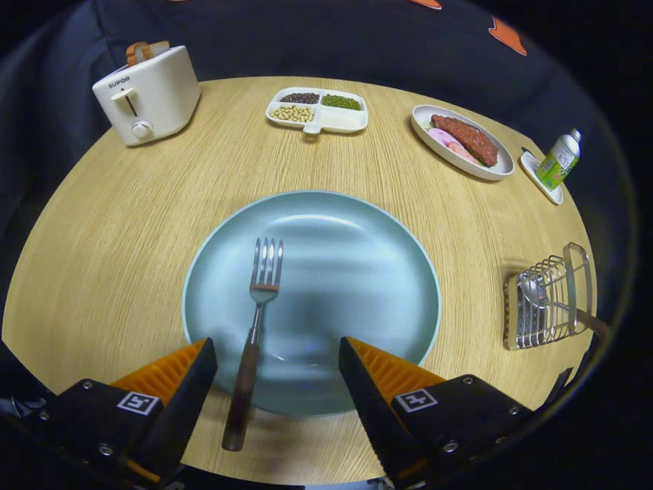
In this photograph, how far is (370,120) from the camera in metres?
0.357

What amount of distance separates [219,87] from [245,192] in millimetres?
423

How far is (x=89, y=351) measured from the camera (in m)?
0.124

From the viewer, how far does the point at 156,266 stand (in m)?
0.188

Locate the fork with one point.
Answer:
(257,318)

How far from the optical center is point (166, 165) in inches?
10.40

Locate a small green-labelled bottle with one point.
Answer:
(560, 160)

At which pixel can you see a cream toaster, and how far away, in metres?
[149, 103], 0.220 metres

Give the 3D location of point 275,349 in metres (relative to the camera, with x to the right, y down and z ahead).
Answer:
(-0.034, 0.089, 0.164)

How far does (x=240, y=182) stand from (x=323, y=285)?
0.534 ft

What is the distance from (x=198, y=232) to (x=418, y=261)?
206mm

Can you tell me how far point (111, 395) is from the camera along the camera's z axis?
4.6 centimetres

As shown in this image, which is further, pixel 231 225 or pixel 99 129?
pixel 99 129

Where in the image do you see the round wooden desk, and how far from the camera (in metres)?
(121, 220), 0.208 metres

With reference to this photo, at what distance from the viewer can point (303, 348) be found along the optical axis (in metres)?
0.168

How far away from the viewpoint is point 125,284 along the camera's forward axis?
0.563 feet

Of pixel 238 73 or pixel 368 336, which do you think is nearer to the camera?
pixel 368 336

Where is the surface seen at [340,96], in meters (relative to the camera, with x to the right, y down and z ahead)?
(0.042, -0.315, 0.379)

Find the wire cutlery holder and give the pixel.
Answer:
[547, 302]

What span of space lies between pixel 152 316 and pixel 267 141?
284 mm

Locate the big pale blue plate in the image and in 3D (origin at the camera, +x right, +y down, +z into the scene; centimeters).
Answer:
[346,265], at (1.7, 2.0, 21.1)

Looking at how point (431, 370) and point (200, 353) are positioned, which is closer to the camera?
point (200, 353)

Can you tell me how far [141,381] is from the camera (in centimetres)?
7.0
